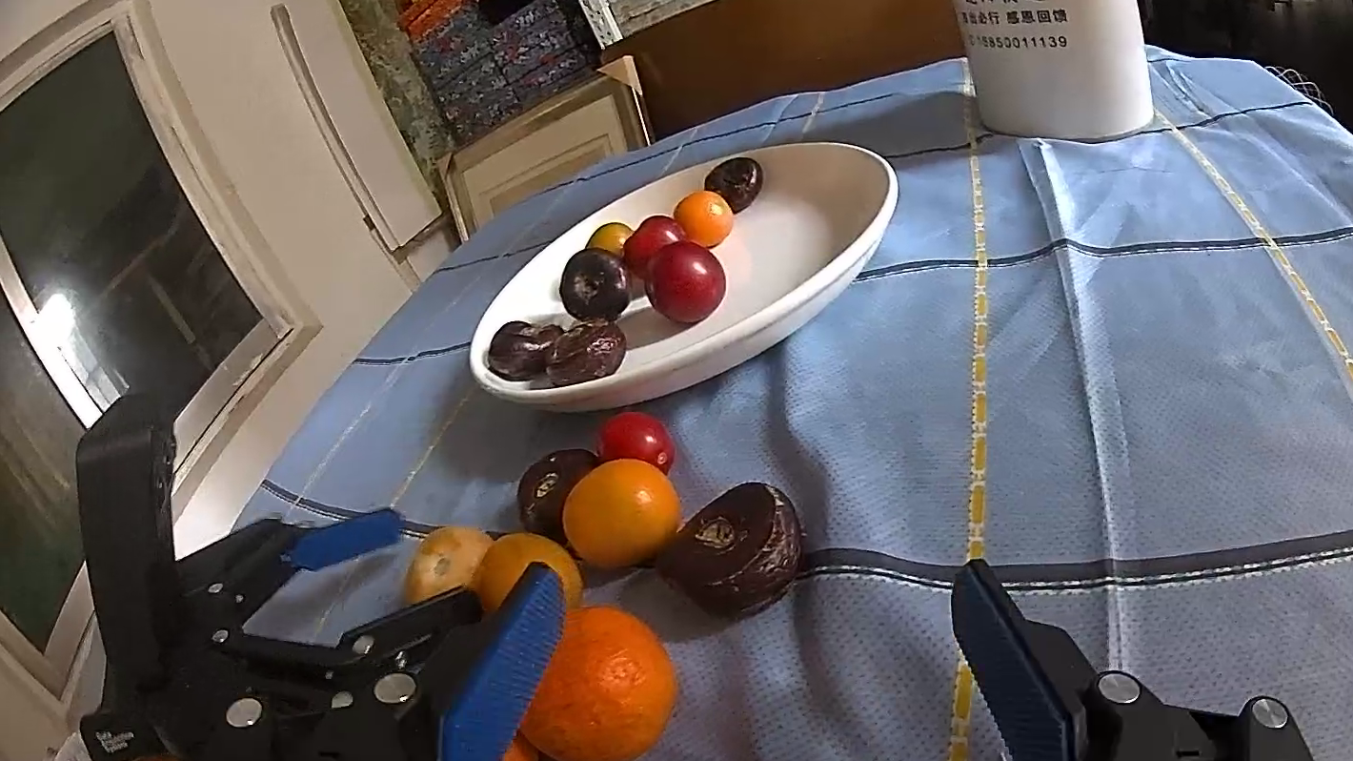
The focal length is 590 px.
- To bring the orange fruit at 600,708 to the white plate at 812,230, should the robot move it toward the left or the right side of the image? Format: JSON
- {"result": "right"}
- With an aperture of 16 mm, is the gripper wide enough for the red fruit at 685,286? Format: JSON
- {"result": false}
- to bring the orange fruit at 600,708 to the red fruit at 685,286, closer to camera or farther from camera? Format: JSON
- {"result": "farther"}
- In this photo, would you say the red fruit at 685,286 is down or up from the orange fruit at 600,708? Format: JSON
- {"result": "up"}
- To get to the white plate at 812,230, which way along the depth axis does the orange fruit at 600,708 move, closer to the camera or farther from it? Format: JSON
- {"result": "farther"}
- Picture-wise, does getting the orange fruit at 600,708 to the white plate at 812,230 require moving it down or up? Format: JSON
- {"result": "up"}
